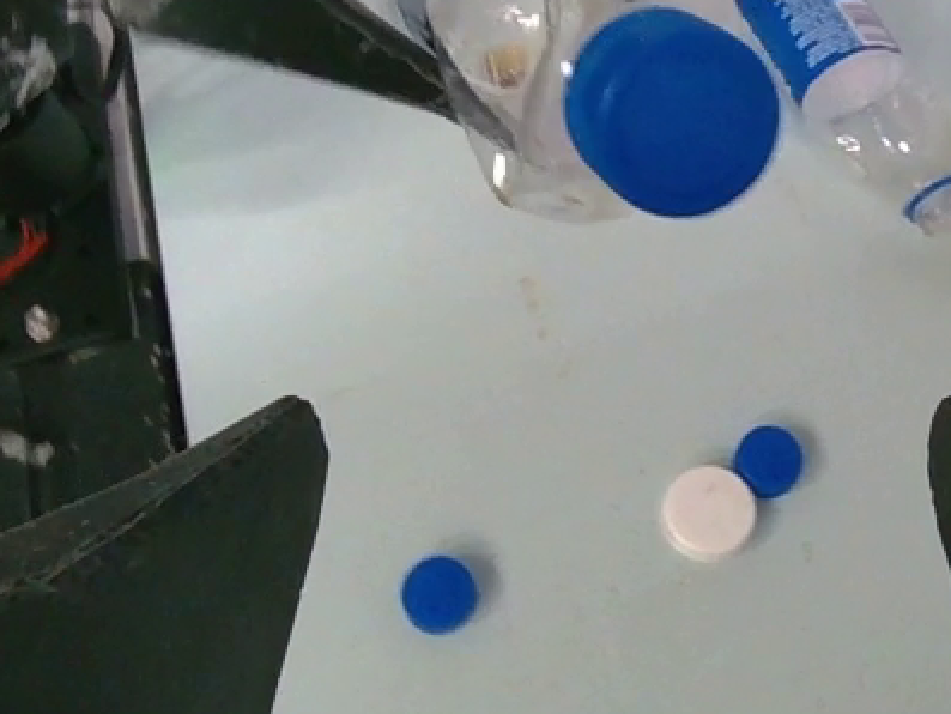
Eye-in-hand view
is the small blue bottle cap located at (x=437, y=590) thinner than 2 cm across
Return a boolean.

false

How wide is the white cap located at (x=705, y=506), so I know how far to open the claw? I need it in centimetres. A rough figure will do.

4 cm

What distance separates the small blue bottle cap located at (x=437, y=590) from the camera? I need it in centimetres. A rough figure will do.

42 cm

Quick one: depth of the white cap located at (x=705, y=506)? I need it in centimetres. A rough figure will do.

44 cm

